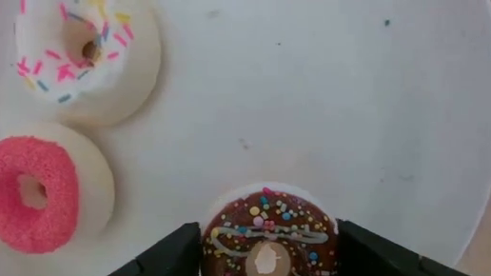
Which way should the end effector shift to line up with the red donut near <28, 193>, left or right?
left
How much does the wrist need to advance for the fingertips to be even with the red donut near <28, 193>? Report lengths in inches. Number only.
0.3
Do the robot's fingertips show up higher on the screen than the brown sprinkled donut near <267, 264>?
yes
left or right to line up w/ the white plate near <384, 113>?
right
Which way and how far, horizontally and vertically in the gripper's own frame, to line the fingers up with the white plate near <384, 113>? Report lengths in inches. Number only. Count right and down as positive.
[1.6, -1.5]
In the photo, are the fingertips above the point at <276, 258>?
yes
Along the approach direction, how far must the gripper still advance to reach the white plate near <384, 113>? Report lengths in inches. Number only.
0.4
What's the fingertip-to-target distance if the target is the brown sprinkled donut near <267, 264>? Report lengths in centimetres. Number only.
1.8
